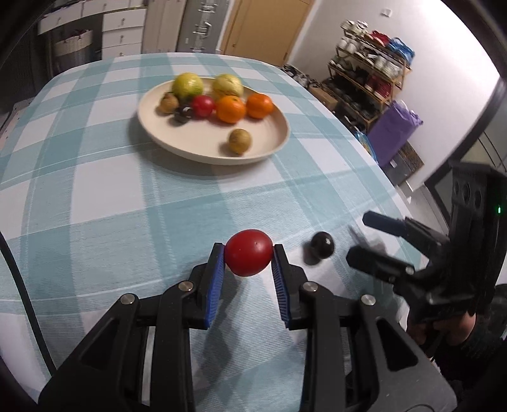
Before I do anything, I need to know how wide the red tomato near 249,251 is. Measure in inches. 1.2 in
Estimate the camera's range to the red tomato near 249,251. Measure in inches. 4.5 in
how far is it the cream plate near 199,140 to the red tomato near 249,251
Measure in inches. 6.0 in
